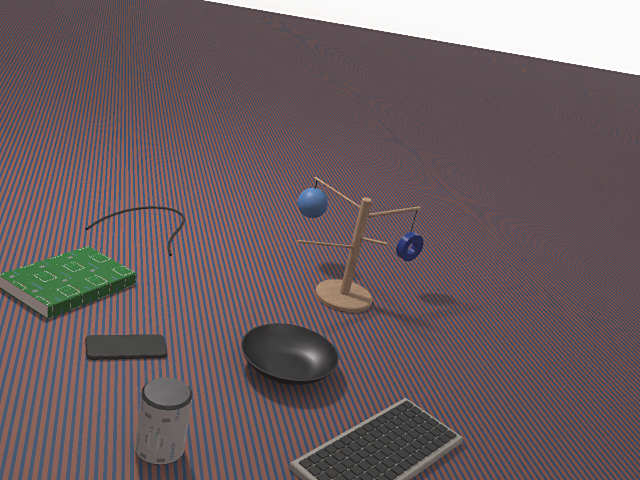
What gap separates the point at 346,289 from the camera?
64.23 inches

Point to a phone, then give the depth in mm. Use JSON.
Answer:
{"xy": [125, 347], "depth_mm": 1305}

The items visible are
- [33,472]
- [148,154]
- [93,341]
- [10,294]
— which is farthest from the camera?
[148,154]

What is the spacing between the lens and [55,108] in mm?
2466

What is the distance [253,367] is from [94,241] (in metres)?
0.592

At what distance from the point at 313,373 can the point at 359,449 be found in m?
0.217

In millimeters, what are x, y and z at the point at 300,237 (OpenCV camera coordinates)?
(-51, -7, 1908)

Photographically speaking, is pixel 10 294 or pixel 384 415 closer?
pixel 384 415

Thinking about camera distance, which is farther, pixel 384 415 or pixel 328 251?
pixel 328 251

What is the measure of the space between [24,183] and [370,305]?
95.6 cm

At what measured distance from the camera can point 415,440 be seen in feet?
3.990

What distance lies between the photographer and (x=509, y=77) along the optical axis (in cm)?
501.0

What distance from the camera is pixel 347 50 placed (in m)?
4.693

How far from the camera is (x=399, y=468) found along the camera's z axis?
114.5 cm

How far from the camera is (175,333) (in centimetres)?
139.1

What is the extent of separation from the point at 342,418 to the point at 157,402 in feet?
1.188

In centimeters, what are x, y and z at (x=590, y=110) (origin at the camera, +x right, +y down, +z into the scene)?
(167.2, -80.1, 447.2)

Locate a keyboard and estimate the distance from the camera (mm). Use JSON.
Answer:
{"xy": [381, 447], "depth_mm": 1184}

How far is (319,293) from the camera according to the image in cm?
162.1
